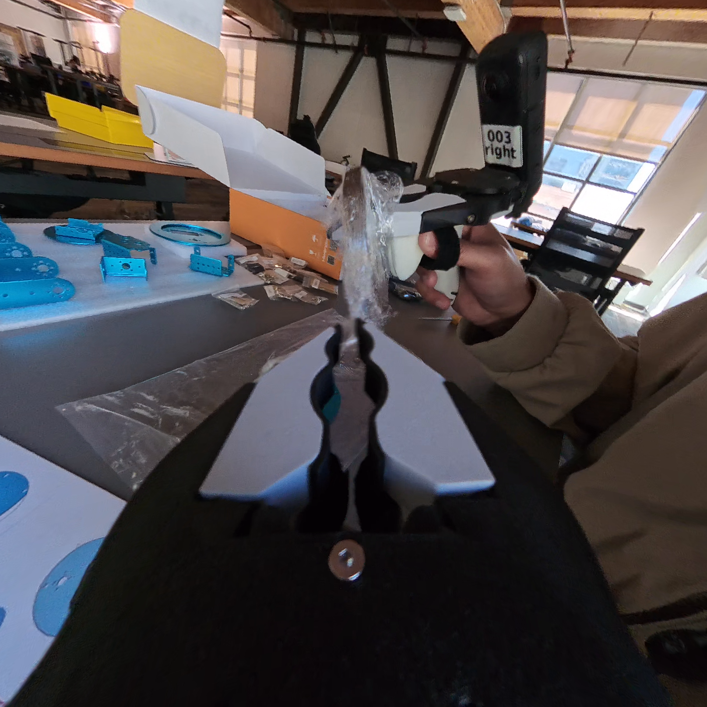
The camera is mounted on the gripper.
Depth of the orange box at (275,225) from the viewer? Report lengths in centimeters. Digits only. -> 56.3
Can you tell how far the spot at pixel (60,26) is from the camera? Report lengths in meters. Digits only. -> 4.917
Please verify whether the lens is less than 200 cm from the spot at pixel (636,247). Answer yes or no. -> no
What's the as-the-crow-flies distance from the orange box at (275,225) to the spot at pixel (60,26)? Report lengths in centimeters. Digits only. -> 824.5
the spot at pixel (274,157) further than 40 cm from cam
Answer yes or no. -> yes
